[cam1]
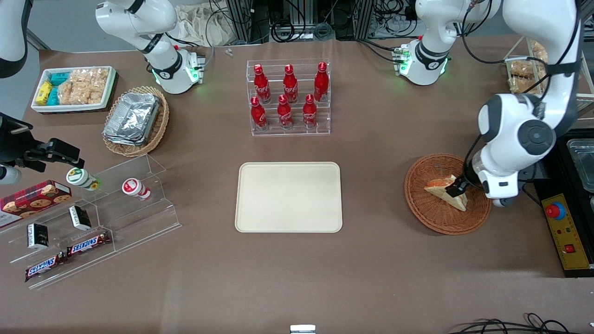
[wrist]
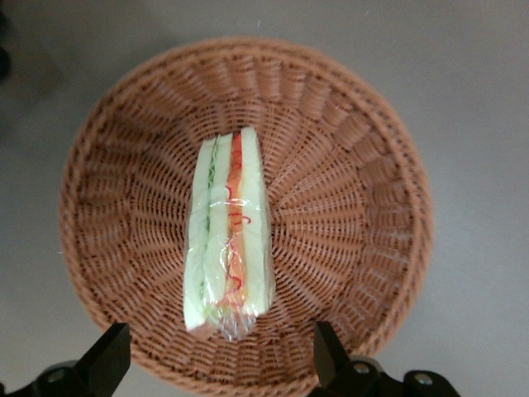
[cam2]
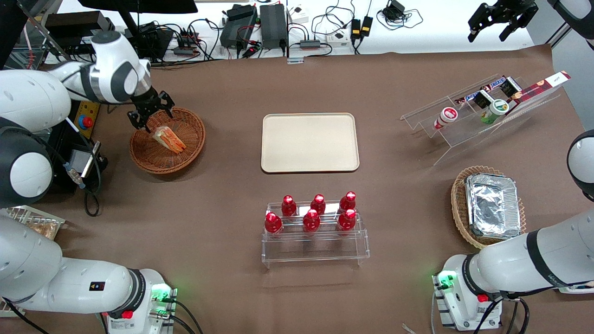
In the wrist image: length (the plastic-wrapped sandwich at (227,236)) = 16 cm
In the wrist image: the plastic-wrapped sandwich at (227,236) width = 6 cm
